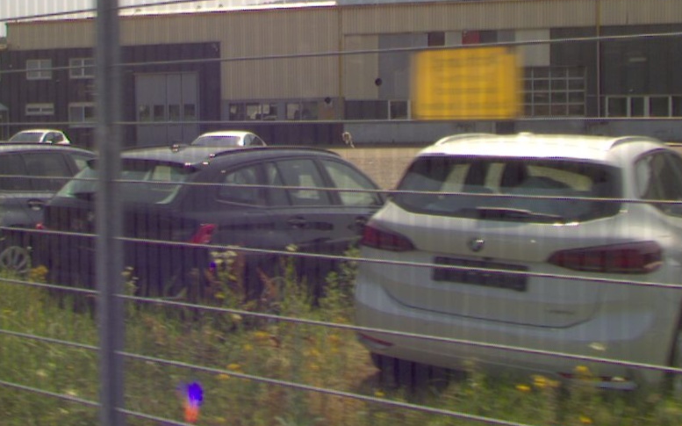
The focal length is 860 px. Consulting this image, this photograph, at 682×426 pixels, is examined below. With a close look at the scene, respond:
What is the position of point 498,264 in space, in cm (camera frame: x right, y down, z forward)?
(81, 25, 474)

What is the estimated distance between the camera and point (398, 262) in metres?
5.10

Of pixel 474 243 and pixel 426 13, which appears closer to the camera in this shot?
pixel 474 243

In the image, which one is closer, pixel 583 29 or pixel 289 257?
pixel 289 257

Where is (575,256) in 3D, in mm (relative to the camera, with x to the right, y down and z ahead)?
(1149, 193, 4522)

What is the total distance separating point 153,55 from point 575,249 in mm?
2576

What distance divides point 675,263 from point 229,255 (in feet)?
7.75

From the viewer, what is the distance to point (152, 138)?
284cm

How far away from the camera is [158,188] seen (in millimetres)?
2926

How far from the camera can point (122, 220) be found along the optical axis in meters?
3.01

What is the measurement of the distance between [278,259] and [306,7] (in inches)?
1928

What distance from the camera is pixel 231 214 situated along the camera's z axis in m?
2.78

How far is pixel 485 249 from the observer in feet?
15.5

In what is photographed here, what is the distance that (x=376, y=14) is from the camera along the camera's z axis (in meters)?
52.9

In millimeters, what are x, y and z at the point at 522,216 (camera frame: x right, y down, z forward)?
(955, 9, 4815)

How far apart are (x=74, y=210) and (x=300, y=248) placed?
2430 mm

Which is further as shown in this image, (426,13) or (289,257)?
(426,13)

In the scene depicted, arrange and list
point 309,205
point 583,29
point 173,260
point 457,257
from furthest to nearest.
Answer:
point 583,29, point 173,260, point 457,257, point 309,205

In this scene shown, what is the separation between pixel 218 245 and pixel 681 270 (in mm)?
2452

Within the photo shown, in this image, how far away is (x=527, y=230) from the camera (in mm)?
4688

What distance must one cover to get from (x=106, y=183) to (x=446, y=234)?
7.63 feet

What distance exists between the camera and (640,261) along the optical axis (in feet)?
15.1

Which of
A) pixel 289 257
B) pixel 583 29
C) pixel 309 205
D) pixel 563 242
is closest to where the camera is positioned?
pixel 309 205
